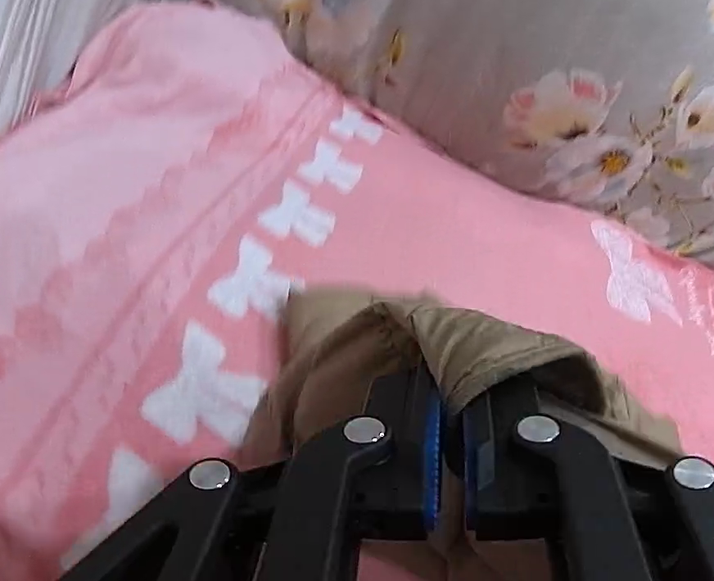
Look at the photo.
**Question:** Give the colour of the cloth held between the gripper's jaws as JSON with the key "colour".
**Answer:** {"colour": "khaki brown"}

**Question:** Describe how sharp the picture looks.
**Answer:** Somewhat soft and slightly blurry.

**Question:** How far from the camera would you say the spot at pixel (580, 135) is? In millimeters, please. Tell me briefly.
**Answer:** I'd say 828 mm.

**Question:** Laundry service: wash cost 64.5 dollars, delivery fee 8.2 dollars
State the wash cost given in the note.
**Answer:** The wash cost is 64.5 dollars.

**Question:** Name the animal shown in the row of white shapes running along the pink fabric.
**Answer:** Not animals; they look like bows.

